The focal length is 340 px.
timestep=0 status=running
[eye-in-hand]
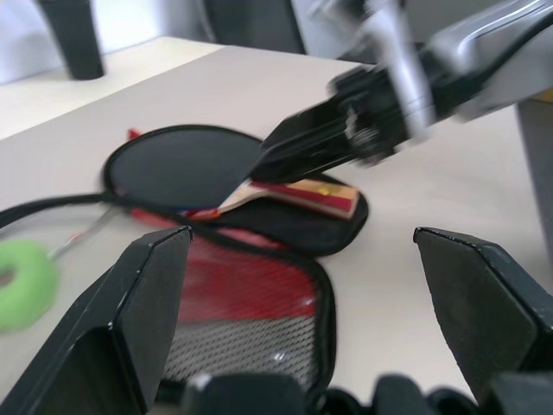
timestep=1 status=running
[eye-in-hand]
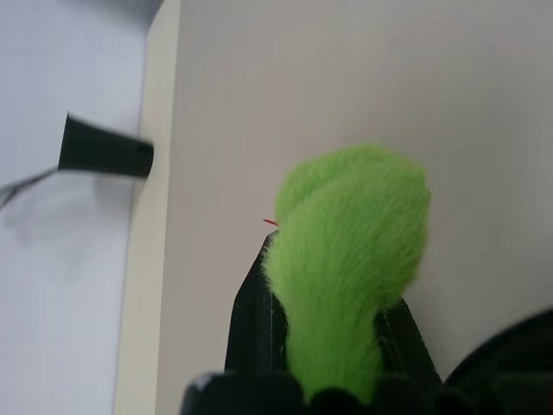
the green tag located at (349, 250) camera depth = 6 centimetres
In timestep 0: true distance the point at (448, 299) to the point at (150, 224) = 26 centimetres
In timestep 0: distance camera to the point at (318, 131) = 21 centimetres
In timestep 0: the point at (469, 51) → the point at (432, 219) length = 16 centimetres
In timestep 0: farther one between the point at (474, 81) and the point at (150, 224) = the point at (150, 224)
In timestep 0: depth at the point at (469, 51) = 19 centimetres
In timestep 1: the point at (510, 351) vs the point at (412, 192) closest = the point at (412, 192)
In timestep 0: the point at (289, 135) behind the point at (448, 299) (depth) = 13 centimetres
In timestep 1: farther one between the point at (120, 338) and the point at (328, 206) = the point at (120, 338)
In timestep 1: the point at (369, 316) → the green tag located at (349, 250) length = 1 centimetre
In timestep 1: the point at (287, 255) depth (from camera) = 6 centimetres
